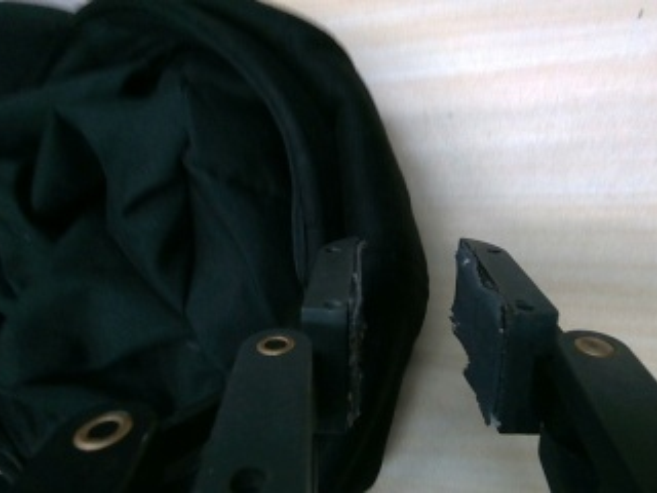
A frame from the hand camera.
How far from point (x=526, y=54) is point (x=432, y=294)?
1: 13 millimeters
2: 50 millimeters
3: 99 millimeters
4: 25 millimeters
3
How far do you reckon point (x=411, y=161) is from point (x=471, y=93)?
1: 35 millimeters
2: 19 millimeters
1
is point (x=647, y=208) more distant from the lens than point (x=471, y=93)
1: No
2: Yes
1
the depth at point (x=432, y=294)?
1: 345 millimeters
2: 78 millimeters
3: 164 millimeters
3
